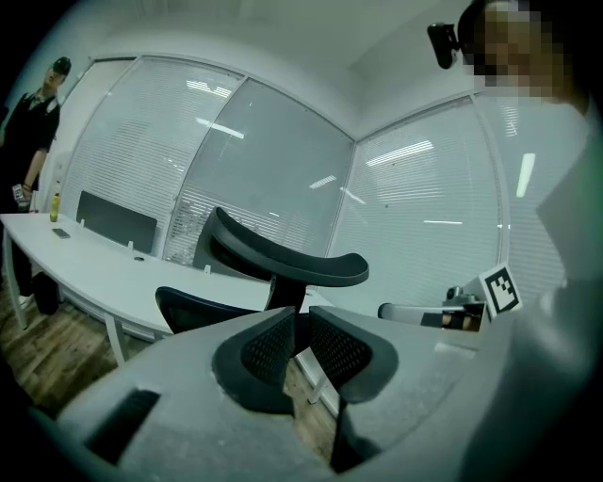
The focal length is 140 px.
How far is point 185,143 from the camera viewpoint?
2.281 ft

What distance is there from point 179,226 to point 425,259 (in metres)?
1.46

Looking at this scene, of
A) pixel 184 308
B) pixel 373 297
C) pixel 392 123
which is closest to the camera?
pixel 184 308

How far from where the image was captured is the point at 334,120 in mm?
1172

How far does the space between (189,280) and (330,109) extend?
1.88 meters

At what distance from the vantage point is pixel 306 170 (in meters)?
1.12

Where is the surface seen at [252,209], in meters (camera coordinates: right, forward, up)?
(-0.354, 0.966, 0.210)

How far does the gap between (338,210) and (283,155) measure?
67.8 cm

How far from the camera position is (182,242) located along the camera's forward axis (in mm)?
779

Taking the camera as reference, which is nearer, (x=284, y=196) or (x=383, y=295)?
(x=383, y=295)

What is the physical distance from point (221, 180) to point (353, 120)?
1.54 m

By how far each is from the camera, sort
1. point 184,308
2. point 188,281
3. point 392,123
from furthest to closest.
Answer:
point 392,123, point 188,281, point 184,308

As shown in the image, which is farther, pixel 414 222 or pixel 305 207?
pixel 305 207

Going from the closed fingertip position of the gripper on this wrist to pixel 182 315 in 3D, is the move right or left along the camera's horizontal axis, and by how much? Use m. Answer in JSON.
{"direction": "left", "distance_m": 0.271}

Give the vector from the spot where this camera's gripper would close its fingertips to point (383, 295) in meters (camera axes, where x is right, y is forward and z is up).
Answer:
(0.472, 0.625, -0.277)

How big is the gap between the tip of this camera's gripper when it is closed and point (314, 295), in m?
1.07

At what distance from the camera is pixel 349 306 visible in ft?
2.98

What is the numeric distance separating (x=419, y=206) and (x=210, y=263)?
1.35m

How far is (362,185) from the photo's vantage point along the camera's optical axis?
3.661 ft

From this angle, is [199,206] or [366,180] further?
[366,180]

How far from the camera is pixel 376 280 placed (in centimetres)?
80.7

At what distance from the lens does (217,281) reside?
2.575ft

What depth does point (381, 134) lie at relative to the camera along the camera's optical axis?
41.24 inches

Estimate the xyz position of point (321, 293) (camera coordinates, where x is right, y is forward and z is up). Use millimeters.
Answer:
(168, 1158, -464)

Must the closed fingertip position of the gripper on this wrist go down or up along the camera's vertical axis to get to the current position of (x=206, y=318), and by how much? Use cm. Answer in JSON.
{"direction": "down", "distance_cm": 11.4}

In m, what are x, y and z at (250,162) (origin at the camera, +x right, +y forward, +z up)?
(-0.373, 0.918, 0.553)

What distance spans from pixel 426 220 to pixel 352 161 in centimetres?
96.7
